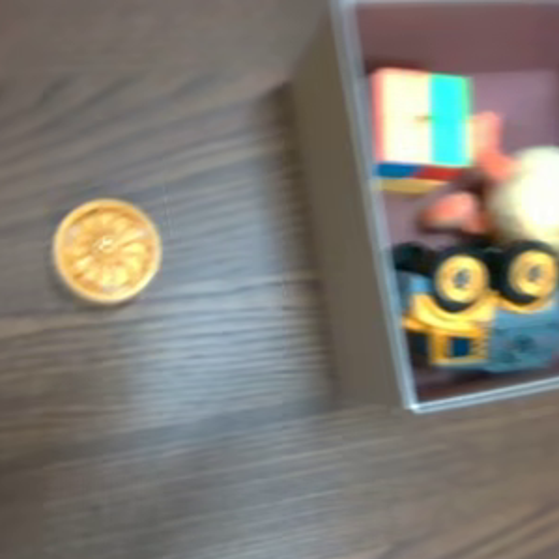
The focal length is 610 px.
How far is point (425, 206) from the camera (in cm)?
36.4
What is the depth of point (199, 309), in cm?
33.1
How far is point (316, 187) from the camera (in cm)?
32.9
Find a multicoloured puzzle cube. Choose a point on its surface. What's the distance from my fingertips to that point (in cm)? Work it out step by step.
Where the fingertips would meet: pixel (277, 553), depth ≈ 9.5 cm
Multicoloured puzzle cube: pixel (421, 100), depth ≈ 31.3 cm
Forward = object depth − fingertip depth = 31.3 − 9.5 = 21.8 cm
Right of the fingertips ≈ 7.2 cm
Down from the fingertips ≈ -15.7 cm
Total distance = √(forward² + right² + down²) = √(21.8² + 7.2² + (-15.7)²) = 27.8 cm
